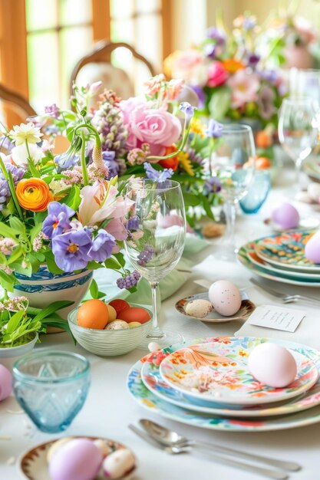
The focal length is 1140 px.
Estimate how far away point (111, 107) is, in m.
1.752
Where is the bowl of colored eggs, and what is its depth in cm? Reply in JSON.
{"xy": [110, 326], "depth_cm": 146.6}
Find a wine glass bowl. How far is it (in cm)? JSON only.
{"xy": [155, 237], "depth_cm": 145.7}
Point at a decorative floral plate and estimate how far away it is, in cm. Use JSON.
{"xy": [229, 374], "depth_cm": 137.5}
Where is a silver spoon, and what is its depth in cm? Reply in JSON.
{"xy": [185, 442], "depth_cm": 124.6}
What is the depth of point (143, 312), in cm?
149.8
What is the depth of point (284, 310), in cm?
163.1
